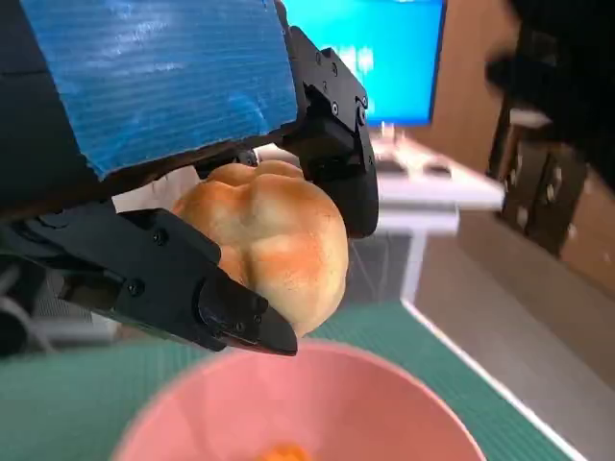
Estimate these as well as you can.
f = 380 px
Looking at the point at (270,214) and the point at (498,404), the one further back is the point at (498,404).
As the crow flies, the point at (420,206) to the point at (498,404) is 67.0 cm.
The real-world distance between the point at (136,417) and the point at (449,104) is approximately 266.9 cm.
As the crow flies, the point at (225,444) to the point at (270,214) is 20.8 cm.
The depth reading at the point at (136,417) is 31.8 cm.
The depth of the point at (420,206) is 98.6 cm.
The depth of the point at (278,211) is 12.4 cm.
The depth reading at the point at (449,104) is 252.1 cm.
